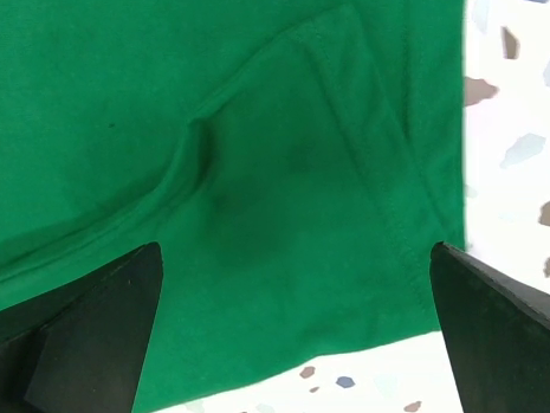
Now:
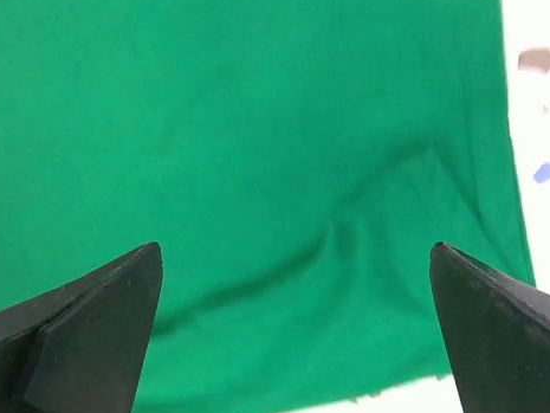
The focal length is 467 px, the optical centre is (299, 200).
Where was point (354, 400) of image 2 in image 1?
out of view
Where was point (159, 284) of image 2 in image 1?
on the gripper
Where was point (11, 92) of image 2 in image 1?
out of view
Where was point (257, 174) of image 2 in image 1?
[224, 321]
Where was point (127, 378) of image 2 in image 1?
on the gripper
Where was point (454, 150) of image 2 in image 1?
hidden
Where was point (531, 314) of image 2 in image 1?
on the gripper
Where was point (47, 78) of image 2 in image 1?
out of view
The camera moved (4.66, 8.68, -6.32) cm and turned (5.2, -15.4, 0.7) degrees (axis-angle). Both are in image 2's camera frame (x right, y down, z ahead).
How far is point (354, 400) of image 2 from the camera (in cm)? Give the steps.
Same point in image 1: out of view, so can't triangulate
Depth ≈ 31.0 cm
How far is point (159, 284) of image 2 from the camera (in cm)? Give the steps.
Same point in image 1: it moves with the camera, so can't triangulate
Depth ≈ 14.8 cm
